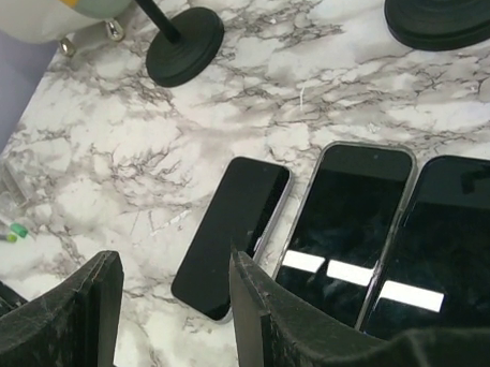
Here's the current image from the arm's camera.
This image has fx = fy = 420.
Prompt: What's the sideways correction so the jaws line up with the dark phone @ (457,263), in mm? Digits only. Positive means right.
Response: 174

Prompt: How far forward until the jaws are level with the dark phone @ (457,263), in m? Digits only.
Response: 0.060

